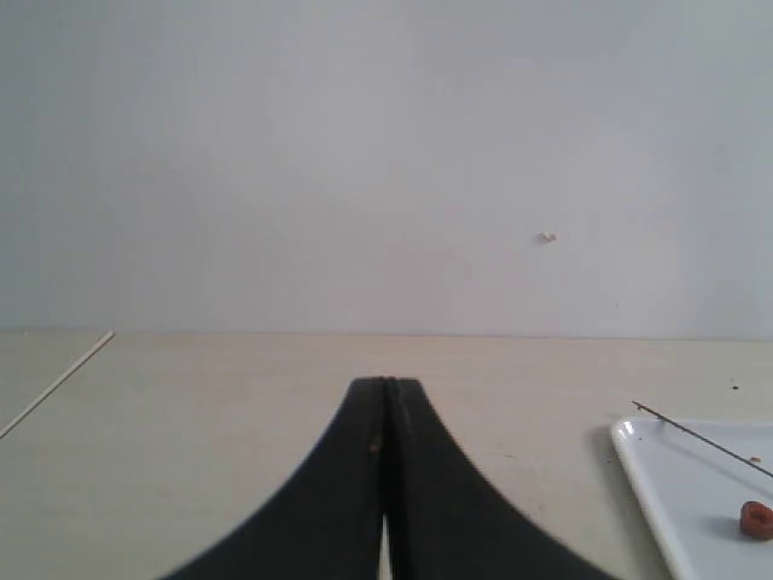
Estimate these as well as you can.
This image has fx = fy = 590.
(1) What depth would a depth sensor at the camera report for the white tray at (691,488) in cm?
Solution: 45.5 centimetres
(2) What's the horizontal offset of the white tray from the tool tip in this view in cm?
Solution: right 23.0 centimetres
(3) From the wrist camera's point of view, how high or low is the white tray relative to the gripper's aim in cm?
Solution: down 24.8 centimetres
